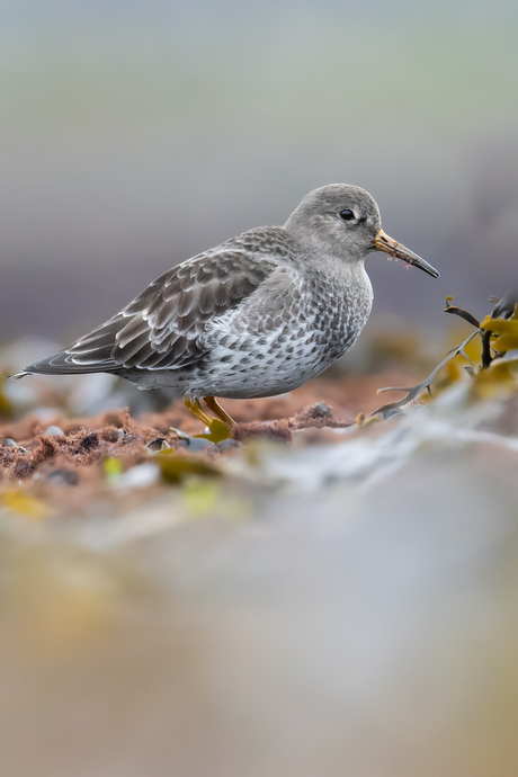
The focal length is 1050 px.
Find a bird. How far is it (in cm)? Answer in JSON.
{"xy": [248, 309], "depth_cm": 43.3}
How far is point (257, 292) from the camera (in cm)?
43.8
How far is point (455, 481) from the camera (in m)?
0.295
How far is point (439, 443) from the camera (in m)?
0.306
